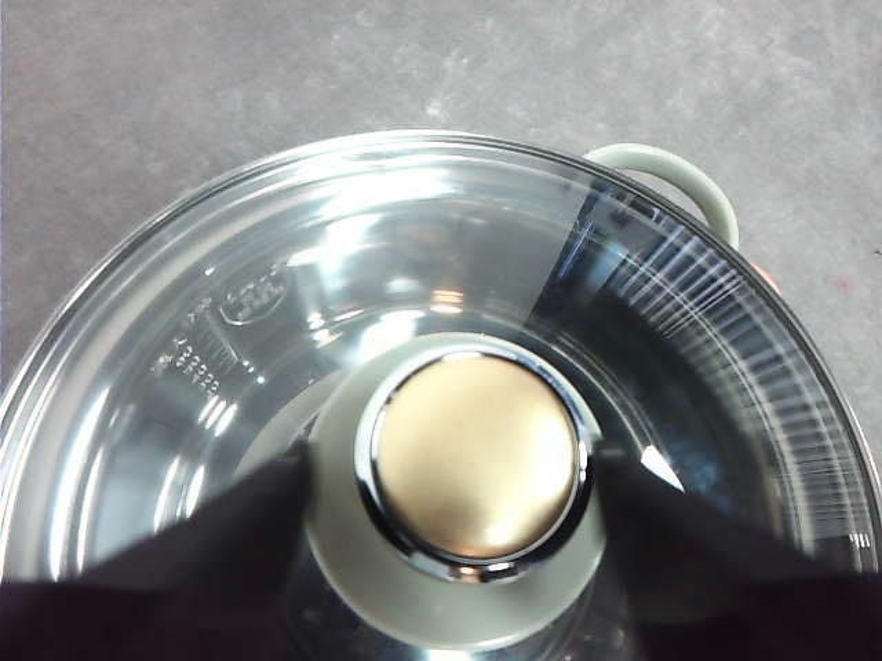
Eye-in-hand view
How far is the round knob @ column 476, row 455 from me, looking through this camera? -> roughly 12.3 cm
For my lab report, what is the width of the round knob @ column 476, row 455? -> roughly 4.0 cm
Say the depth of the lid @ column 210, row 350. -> roughly 21.0 cm
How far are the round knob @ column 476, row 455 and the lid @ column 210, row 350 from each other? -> roughly 12.3 cm
